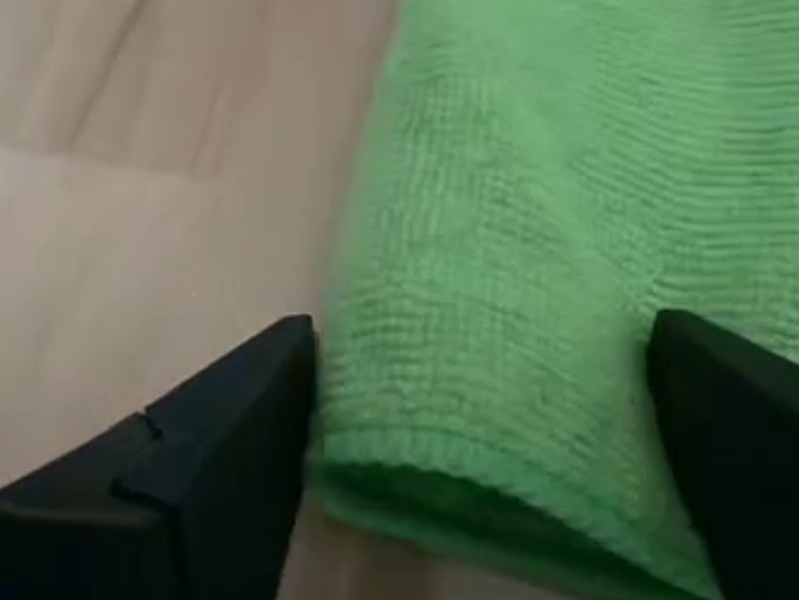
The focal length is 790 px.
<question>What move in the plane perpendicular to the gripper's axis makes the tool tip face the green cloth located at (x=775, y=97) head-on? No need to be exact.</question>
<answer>50mm right, then 29mm up</answer>
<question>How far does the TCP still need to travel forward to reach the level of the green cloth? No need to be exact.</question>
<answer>approx. 29mm</answer>
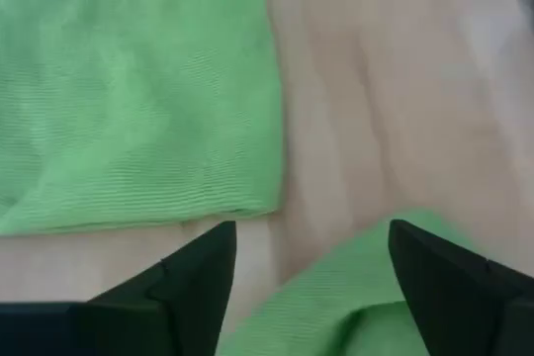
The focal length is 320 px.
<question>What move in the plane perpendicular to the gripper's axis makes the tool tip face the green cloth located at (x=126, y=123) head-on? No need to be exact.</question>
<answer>103mm left, then 24mm up</answer>
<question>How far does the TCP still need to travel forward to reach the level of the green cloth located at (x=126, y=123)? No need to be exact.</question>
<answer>approx. 88mm</answer>
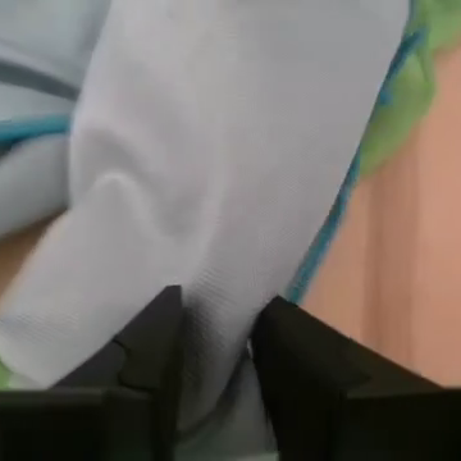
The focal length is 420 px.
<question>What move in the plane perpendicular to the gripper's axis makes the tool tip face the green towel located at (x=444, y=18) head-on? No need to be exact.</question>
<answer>112mm right, then 84mm up</answer>
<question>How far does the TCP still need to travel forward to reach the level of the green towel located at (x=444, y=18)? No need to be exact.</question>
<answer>approx. 116mm</answer>
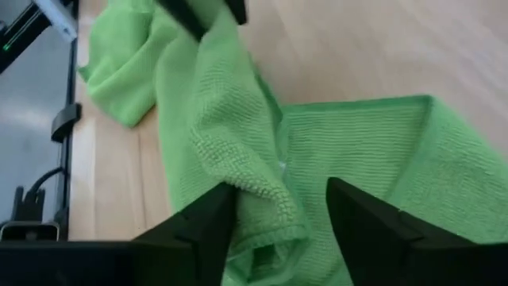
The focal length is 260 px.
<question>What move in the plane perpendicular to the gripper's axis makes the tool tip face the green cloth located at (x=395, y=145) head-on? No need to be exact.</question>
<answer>66mm right, then 7mm up</answer>
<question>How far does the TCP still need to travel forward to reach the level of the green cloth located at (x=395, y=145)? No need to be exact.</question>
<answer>approx. 34mm</answer>
